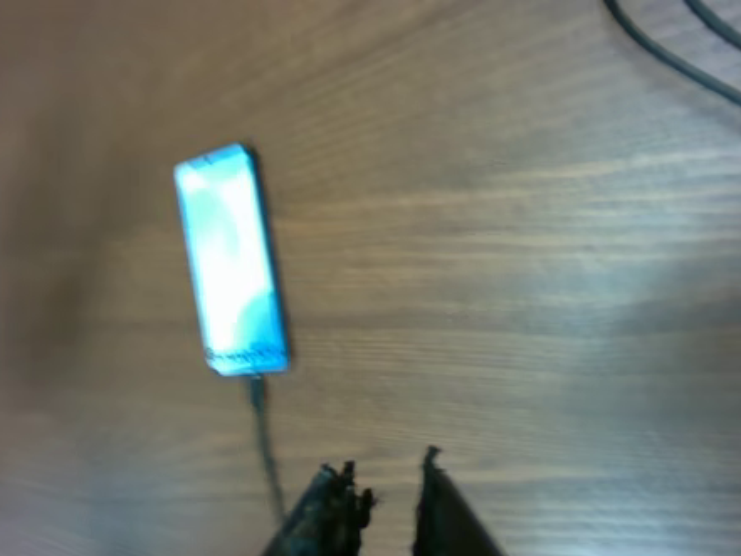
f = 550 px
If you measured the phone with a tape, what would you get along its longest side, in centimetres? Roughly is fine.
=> around 16 centimetres
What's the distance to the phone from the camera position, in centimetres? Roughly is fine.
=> around 39 centimetres
